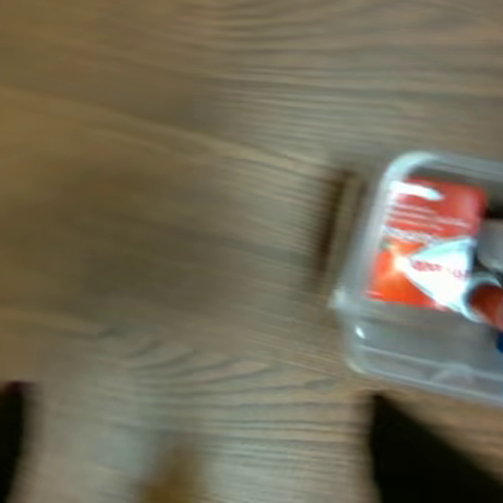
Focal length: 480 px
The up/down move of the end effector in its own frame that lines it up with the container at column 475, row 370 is 7in down.
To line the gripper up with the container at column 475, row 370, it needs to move 9in to the right.
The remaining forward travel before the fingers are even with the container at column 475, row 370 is 9in.
